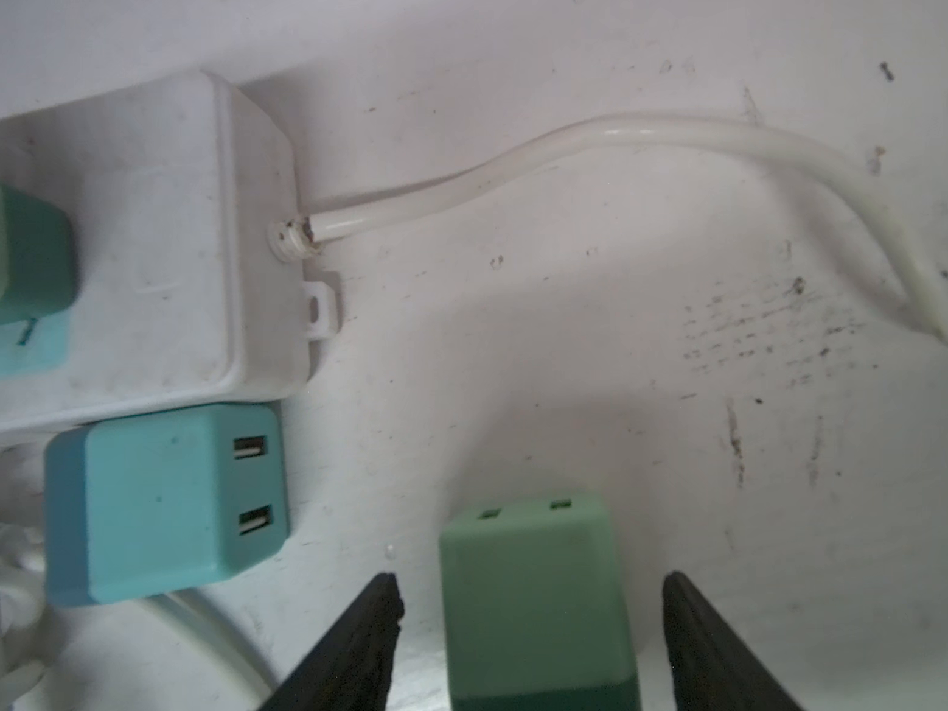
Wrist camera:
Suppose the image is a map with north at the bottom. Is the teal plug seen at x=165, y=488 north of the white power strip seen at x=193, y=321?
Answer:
yes
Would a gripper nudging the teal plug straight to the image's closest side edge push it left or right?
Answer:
left
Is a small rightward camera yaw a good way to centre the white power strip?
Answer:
no
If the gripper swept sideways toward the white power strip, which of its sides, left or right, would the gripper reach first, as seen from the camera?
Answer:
right
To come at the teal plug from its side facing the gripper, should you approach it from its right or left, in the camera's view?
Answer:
right
